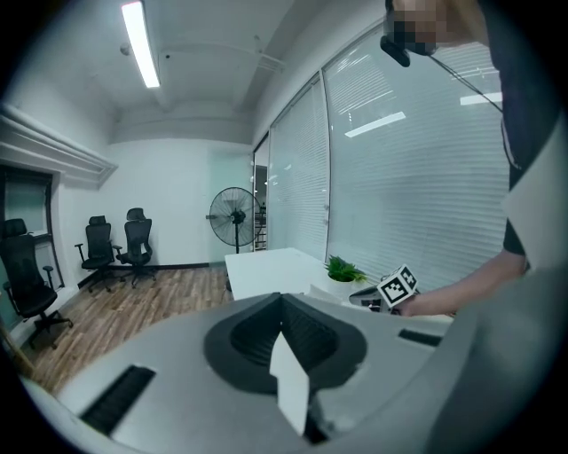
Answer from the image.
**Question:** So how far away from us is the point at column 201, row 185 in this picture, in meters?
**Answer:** 2.127 m

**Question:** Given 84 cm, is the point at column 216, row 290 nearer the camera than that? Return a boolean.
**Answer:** false

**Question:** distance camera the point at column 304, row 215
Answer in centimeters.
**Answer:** 106.2 cm

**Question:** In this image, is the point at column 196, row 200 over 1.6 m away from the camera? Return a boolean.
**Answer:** true

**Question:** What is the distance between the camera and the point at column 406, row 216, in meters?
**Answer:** 0.442 m

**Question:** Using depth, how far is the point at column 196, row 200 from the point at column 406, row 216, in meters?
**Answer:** 2.692 m

